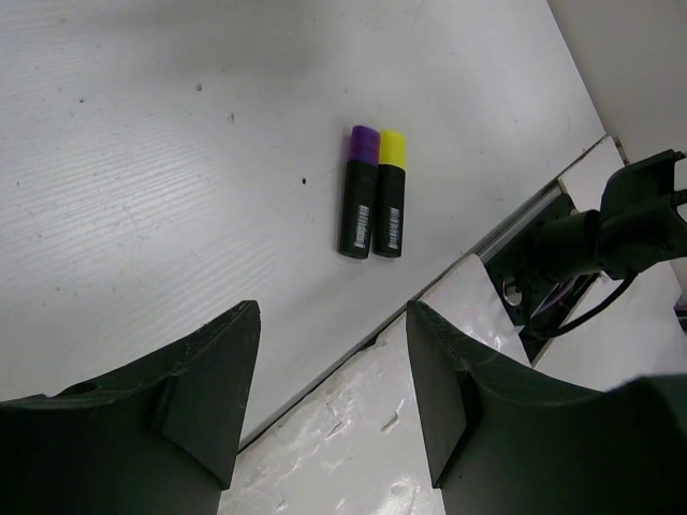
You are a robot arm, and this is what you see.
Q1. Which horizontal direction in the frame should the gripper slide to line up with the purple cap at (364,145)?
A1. right

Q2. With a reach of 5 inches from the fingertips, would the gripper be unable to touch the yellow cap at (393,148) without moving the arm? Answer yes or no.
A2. yes

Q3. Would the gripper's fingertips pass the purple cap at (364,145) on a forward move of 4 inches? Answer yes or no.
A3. no

